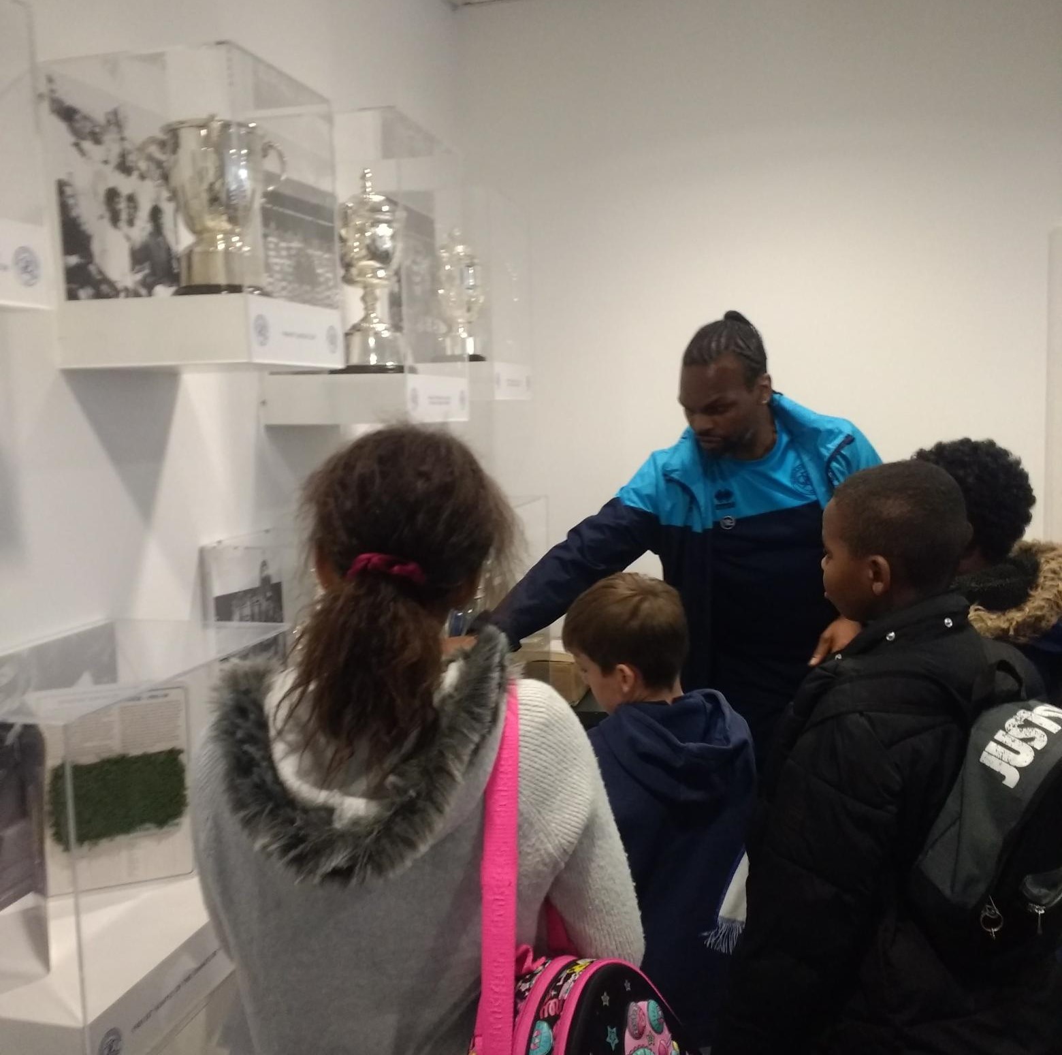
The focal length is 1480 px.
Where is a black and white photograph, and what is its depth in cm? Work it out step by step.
Position in the image: (108, 195)
Edge pixels: (77, 82), (134, 294)
Span in pixels = √((134 - 77)² + (294 - 82)²) = 220 px
Actual span ≈ 39.3 cm
Distance from the camera = focal length · actual span / span in pixels = 1480 · 39.3 / 220 = 264.4 cm
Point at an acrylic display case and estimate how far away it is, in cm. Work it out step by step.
Position in the image: (192, 212)
Edge pixels: (122, 55), (259, 364)
Span in pixels = √((259 - 122)² + (364 - 55)²) = 338 px
Actual span ≈ 60.8 cm
Distance from the camera = focal length · actual span / span in pixels = 1480 · 60.8 / 338 = 266.2 cm
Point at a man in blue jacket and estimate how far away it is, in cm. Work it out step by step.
Position in the image: (723, 528)
Edge pixels: (688, 684), (758, 334)
Span in pixels = √((758 - 688)² + (684 - 334)²) = 357 px
Actual span ≈ 76.3 cm
Distance from the camera = focal length · actual span / span in pixels = 1480 · 76.3 / 357 = 316.3 cm
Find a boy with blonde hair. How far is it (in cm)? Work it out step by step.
Position in the image: (666, 783)
Edge pixels: (625, 573), (711, 1041)
Span in pixels = √((711 - 625)² + (1041 - 573)²) = 476 px
Actual span ≈ 83.7 cm
Distance from the camera = focal length · actual span / span in pixels = 1480 · 83.7 / 476 = 260.2 cm
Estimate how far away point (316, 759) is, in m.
1.91
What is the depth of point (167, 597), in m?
2.96
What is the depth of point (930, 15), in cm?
414.1
